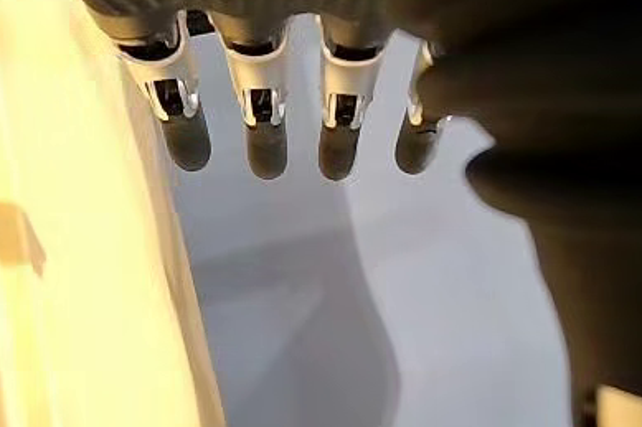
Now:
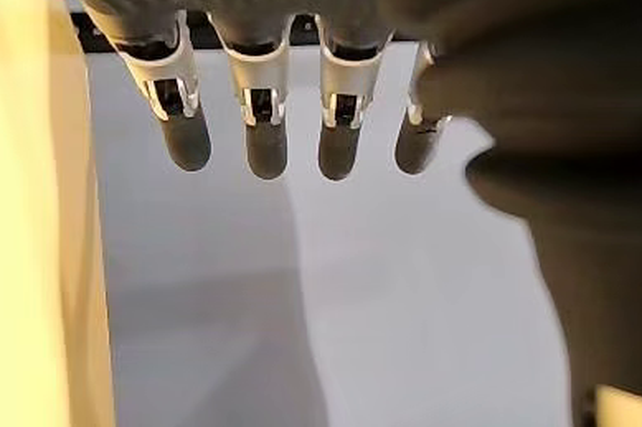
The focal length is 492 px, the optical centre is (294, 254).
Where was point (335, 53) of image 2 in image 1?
on the gripper
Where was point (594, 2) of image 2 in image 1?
on the gripper
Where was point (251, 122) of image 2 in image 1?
on the gripper
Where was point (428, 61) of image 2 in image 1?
on the gripper
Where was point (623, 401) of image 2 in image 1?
on the gripper
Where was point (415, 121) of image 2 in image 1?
on the gripper
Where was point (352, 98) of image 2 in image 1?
on the gripper
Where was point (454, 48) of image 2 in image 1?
on the gripper
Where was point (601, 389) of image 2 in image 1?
on the gripper
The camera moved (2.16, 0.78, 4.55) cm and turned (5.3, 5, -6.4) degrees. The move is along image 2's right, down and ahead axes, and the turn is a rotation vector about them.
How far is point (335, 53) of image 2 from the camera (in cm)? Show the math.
In image 1: it moves with the camera, so can't triangulate
Estimated depth ≈ 11.8 cm
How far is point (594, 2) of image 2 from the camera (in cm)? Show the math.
In image 1: it moves with the camera, so can't triangulate
Estimated depth ≈ 4.7 cm
